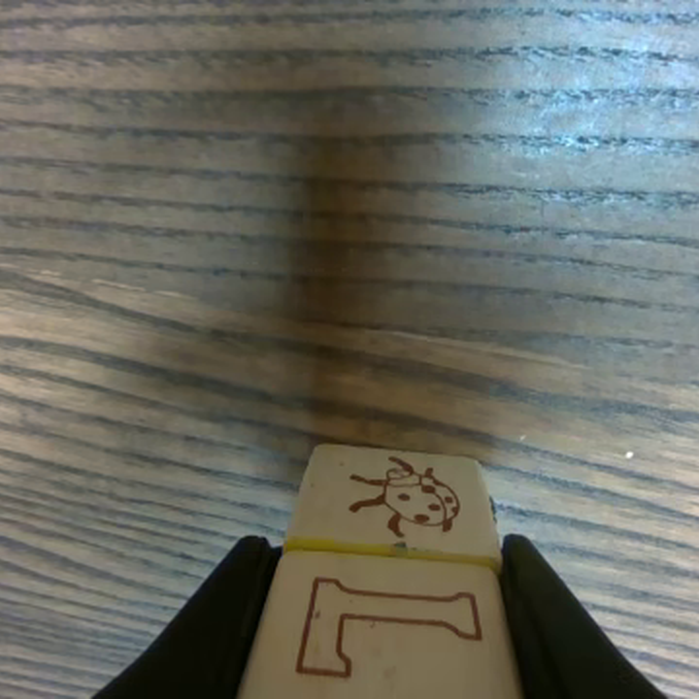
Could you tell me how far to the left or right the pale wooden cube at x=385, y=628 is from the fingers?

right 3 mm

